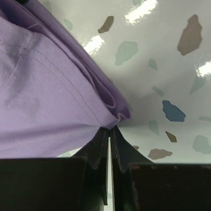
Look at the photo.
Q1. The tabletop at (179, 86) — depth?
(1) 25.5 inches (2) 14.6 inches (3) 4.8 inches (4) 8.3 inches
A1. 3

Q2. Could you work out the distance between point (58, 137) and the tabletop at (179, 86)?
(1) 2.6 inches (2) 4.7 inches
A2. 2

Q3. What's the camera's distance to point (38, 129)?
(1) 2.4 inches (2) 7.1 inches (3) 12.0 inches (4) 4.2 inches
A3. 2

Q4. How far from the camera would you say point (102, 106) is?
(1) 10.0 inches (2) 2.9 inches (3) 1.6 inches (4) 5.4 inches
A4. 4

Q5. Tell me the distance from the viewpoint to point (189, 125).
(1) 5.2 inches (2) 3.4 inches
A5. 1

